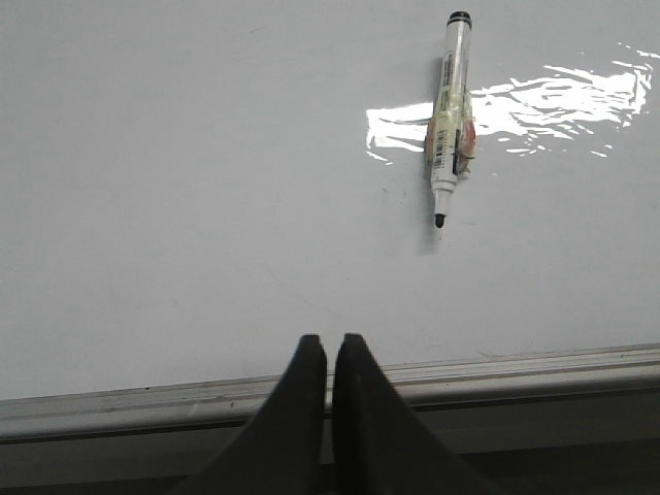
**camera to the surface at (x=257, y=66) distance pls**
347 millimetres

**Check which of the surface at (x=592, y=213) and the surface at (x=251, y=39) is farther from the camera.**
The surface at (x=251, y=39)

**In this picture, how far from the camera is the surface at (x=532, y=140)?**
316 millimetres

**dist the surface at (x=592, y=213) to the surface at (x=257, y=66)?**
231 millimetres

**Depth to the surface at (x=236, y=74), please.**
346 millimetres

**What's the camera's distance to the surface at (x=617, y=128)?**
315 millimetres

